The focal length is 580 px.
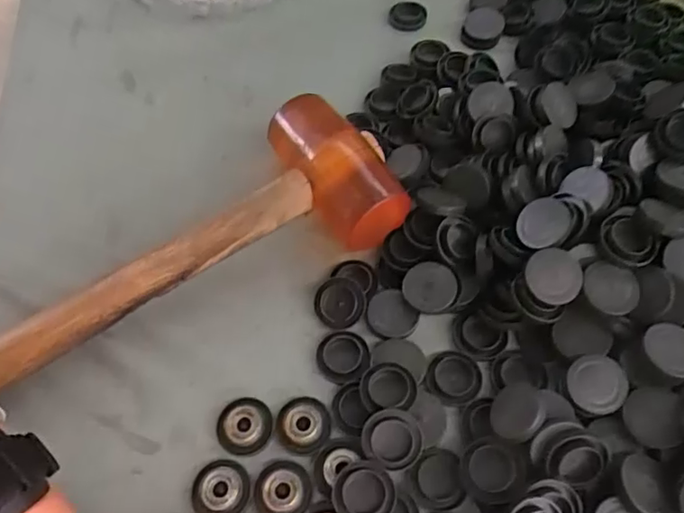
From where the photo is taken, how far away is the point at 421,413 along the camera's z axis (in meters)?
0.333

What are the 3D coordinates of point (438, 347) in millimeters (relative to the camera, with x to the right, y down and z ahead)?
(60, 57, 365)

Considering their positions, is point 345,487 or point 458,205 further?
point 458,205

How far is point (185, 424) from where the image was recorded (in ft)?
1.132

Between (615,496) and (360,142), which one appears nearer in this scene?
(615,496)

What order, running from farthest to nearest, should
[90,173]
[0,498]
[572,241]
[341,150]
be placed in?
[90,173] > [341,150] > [572,241] > [0,498]

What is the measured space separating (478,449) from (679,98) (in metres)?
0.270

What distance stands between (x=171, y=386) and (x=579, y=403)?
24.0cm

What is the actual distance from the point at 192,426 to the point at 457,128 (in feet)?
0.876

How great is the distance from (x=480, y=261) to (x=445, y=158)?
0.090 meters

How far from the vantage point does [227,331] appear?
14.97 inches

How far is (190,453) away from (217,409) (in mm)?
28

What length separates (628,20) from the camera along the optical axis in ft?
1.571

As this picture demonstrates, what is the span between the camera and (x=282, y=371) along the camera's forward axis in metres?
0.362

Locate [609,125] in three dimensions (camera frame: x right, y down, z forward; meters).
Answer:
(0.186, -0.091, 0.402)

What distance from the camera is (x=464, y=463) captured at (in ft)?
1.041

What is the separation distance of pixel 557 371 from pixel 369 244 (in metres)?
0.143

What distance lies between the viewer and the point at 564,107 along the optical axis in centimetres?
39.9

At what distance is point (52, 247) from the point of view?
0.427 meters

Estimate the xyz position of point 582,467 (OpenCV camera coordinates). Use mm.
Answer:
(127, 111, 307)

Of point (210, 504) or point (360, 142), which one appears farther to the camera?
point (360, 142)

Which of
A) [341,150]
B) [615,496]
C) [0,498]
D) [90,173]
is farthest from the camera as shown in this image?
[90,173]

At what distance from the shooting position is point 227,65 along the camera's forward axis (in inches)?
19.49
